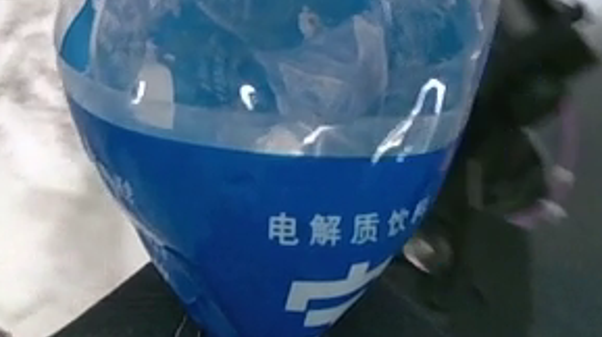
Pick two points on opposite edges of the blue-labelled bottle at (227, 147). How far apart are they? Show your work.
Physical span: about 4.0 cm
Edges: (63, 80), (416, 225)
Span in the image = sqrt((416 - 63)^2 + (225 - 80)^2) = 382 px
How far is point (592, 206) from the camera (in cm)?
57.7
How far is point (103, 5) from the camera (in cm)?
8.3
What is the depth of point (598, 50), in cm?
42.4
